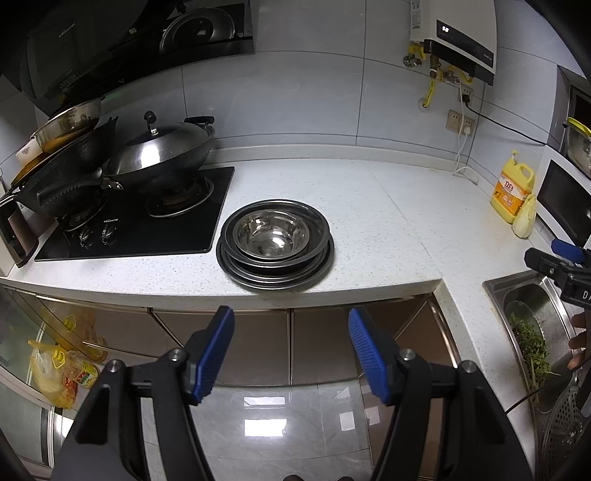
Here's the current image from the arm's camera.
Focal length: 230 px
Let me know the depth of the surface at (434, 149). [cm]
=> 76.4 cm.
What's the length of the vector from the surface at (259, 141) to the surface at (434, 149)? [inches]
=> 27.8 in.
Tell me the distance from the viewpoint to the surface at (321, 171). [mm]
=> 678 mm.
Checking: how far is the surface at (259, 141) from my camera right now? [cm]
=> 72.1 cm.
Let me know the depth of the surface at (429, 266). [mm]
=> 386 mm.
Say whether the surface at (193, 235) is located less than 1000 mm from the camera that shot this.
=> Yep.
